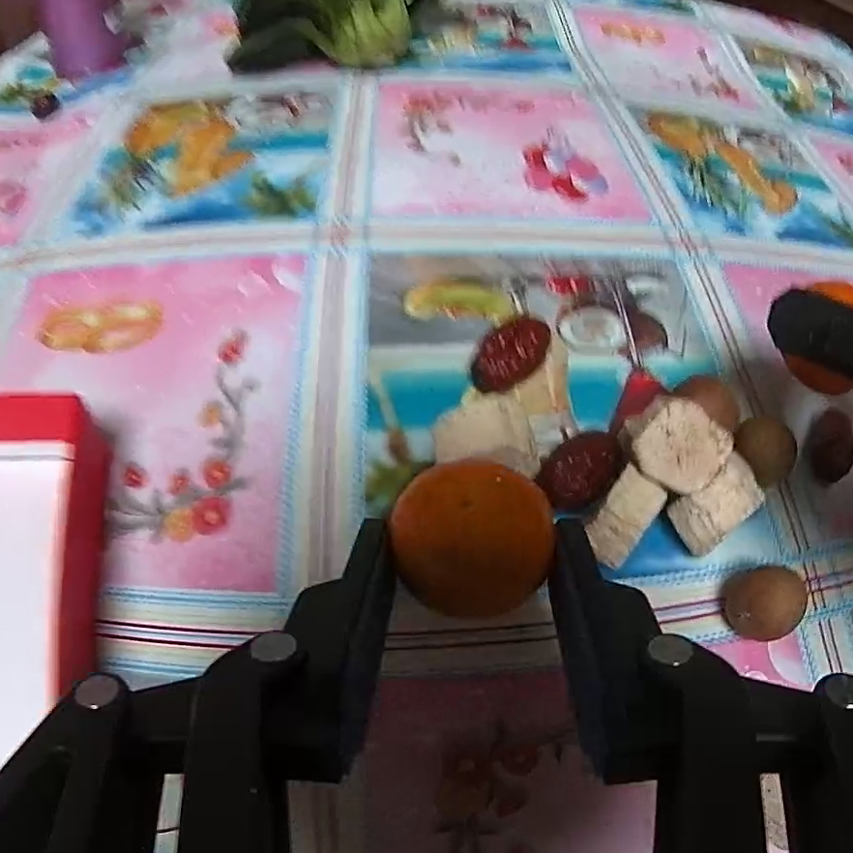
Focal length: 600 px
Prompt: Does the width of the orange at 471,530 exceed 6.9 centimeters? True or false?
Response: false

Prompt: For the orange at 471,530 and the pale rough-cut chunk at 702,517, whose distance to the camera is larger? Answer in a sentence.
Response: Seen from the camera, of the orange at 471,530 and the pale rough-cut chunk at 702,517 the further one is the pale rough-cut chunk.

